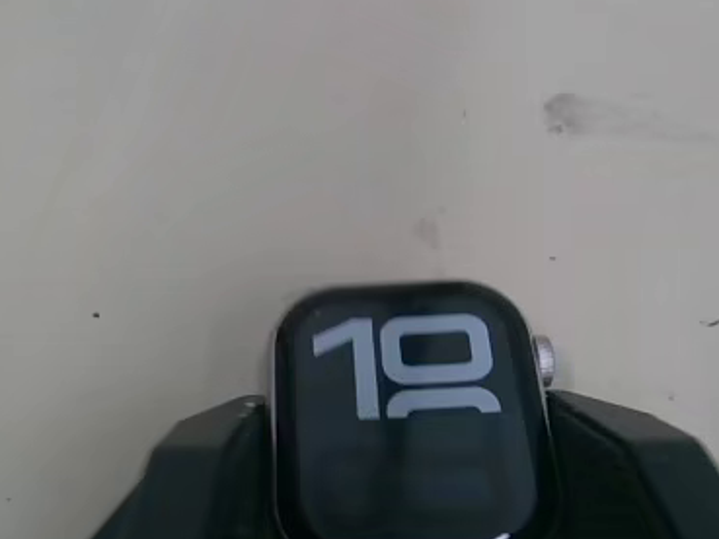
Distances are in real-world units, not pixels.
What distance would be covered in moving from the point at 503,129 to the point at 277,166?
0.134 feet

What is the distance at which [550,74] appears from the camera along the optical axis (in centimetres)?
14.9

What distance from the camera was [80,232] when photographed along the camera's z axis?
130mm

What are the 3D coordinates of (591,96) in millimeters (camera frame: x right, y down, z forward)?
(42, -31, 146)

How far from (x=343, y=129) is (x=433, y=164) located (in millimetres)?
18

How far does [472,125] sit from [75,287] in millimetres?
74

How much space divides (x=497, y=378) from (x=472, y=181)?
49 mm

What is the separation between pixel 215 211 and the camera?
5.22 inches

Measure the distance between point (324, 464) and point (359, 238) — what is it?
4.9cm

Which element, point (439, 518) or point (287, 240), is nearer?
point (439, 518)

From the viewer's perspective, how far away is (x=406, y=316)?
10.0cm

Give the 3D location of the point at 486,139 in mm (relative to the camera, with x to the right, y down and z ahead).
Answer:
(22, -23, 141)

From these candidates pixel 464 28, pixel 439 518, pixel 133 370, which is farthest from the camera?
pixel 464 28

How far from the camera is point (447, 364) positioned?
0.10 m

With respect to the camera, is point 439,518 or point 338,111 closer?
point 439,518

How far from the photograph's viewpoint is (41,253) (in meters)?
0.13

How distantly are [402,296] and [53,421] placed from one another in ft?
0.18

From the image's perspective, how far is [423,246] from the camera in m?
0.13

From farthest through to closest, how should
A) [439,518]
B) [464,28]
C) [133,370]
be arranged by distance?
1. [464,28]
2. [133,370]
3. [439,518]

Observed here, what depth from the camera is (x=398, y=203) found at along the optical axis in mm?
134

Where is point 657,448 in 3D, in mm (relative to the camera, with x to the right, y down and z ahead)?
(29, 17, 75)

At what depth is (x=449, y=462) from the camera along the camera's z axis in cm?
9.0

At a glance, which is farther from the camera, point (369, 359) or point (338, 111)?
point (338, 111)
